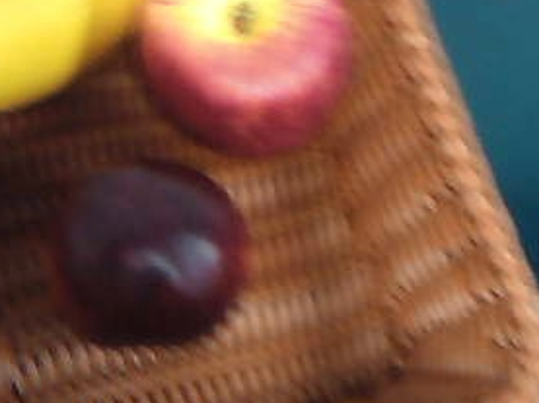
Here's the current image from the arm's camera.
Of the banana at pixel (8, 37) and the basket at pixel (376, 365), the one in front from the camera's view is the banana.
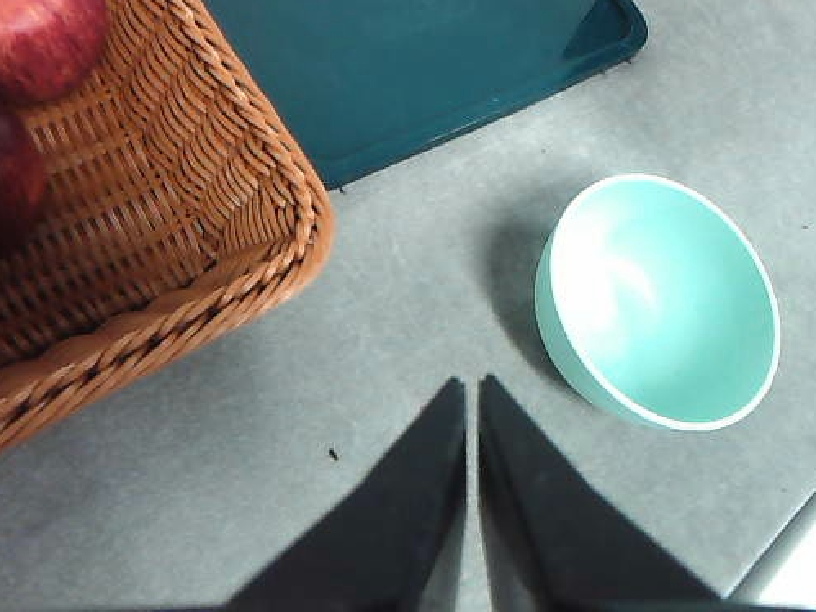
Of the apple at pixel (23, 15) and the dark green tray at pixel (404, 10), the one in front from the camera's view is the apple.
